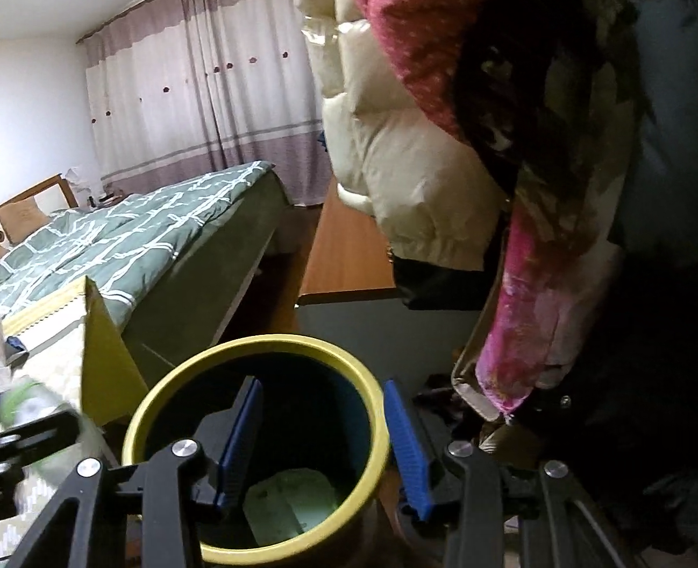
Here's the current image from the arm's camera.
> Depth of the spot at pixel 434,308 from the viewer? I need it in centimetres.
42.7 centimetres
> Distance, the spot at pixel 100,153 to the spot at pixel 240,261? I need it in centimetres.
278.8 centimetres
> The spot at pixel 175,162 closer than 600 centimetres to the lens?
yes
